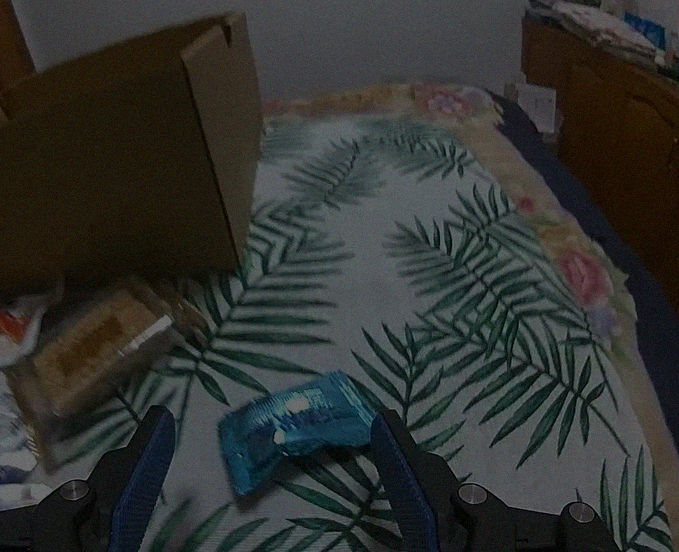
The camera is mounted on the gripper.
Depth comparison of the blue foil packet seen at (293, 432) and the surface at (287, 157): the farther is the surface at (287, 157).
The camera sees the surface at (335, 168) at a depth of 12 inches.
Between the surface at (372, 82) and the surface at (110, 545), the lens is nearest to the surface at (110, 545).
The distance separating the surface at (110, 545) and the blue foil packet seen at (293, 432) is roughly 3 inches.
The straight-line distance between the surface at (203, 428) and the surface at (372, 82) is 80 inches.
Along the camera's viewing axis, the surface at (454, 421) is 6 inches out.
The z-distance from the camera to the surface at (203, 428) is 6 inches.
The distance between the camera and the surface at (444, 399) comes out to 6 inches.
